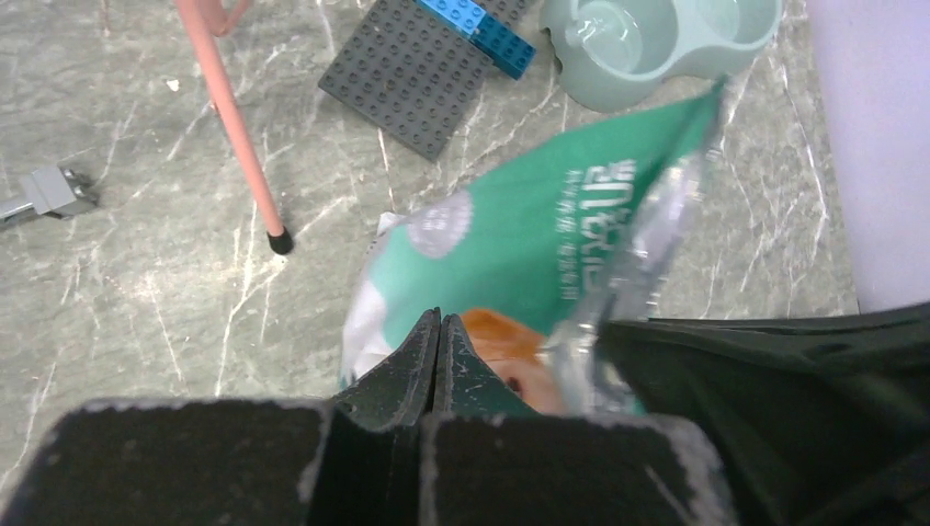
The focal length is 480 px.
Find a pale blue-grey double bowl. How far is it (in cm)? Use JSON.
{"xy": [627, 43], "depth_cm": 54.7}
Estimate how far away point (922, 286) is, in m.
0.596
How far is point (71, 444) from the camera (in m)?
0.032
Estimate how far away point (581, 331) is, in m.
0.168
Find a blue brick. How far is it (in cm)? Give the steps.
Position in the image: (501, 44)
Opposite edges: (477, 27), (527, 66)
Span in the image = sqrt((527 - 477)**2 + (66 - 27)**2) = 63 px
Real span ~ 6.4 cm
Depth = focal length * real span / span in the image = 480 * 6.4 / 63 = 48.8 cm
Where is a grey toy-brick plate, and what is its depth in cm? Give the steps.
Position in the image: (405, 73)
Opposite edges: (352, 35), (465, 110)
Span in the image = sqrt((465 - 352)**2 + (110 - 35)**2) = 136 px
Real span ~ 12.9 cm
Depth = focal length * real span / span in the image = 480 * 12.9 / 136 = 45.5 cm
